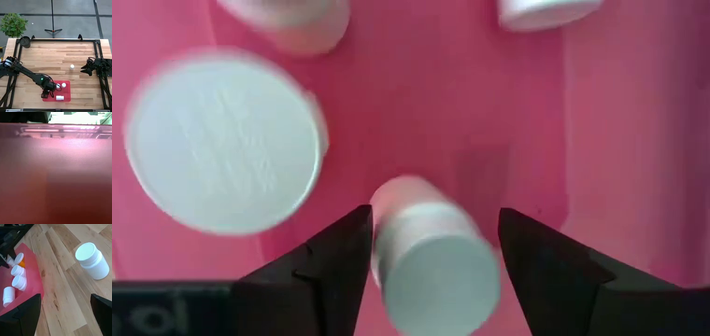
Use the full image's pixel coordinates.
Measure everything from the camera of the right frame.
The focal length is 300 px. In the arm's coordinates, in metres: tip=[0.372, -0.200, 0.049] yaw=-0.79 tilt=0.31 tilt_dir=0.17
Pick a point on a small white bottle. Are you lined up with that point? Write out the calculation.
Small white bottle: pixel (434, 266)
Going straight down, the gripper lands at: (441, 223)
Offset right in the picture ≈ -0.008 m
Offset up in the picture ≈ -0.006 m
Picture right, in the arm's axes = (cos(yaw), sin(yaw)) = (cos(-0.79), sin(-0.79)) = (0.704, -0.710)
Picture up, in the arm's axes = (-sin(yaw), cos(yaw)) = (0.710, 0.704)
Move = offset right × picture right + offset up × picture up = -0.008 × (0.704, -0.710) + (-0.006) × (0.710, 0.704) = (-0.010, 0.001) m
Goal = tip + move = (0.372, -0.200) + (-0.010, 0.001) = (0.362, -0.199) m
Length of the move = √((-0.010)² + 0.001²) = 0.010 m
Lined up (within 0.02 m)? 0.010 < 0.02, so yes
